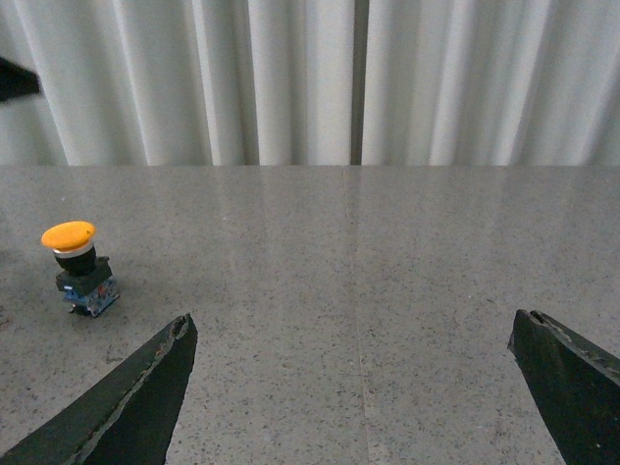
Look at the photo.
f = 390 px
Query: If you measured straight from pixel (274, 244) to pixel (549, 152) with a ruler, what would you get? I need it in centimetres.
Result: around 55 centimetres
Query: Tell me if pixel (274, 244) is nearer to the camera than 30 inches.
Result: yes
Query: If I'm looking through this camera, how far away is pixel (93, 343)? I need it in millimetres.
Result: around 311 millimetres
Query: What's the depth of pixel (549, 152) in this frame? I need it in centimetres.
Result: around 69 centimetres
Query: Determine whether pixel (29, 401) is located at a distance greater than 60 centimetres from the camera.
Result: no
